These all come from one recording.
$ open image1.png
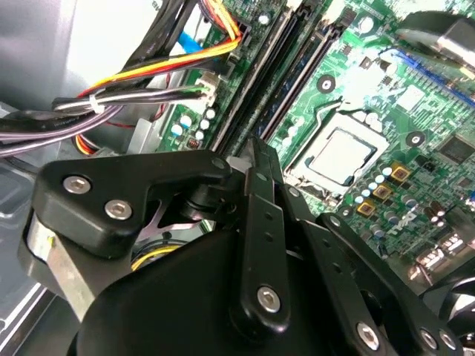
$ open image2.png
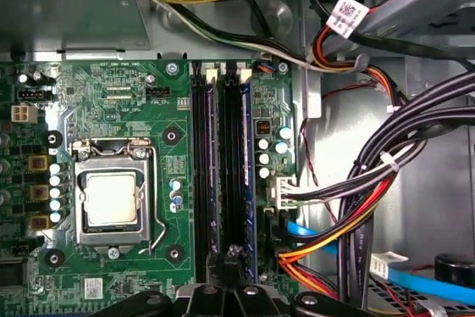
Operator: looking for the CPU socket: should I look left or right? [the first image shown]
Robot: right
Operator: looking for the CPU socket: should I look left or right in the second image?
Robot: left
